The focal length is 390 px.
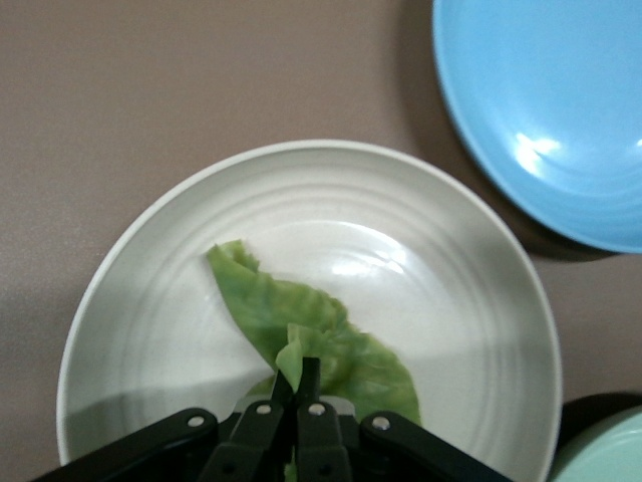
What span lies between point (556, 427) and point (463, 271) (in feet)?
0.236

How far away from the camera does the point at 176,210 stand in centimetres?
14.7

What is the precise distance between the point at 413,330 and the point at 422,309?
0.010 meters

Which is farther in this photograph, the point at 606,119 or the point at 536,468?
the point at 606,119

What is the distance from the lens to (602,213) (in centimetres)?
18.2

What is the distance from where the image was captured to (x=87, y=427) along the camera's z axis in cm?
14.3

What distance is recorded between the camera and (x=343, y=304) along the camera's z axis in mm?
166

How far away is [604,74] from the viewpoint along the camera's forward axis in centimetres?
19.1

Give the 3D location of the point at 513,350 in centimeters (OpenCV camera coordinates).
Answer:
(8.1, 4.5, 16.5)

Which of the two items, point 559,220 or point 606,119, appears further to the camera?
point 606,119

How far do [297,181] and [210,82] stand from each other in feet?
0.199

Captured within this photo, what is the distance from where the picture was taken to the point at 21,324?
15.5cm

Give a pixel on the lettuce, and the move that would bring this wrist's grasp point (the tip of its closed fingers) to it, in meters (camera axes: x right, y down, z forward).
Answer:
(302, 336), offset (0.002, -0.026, -0.012)

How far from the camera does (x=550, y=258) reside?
0.621 ft

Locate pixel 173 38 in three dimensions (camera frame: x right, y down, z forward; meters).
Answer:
(-0.065, -0.089, 0.167)

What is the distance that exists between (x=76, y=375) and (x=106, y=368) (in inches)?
0.41

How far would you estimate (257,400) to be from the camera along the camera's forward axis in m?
0.127

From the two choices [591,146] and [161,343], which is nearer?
[161,343]
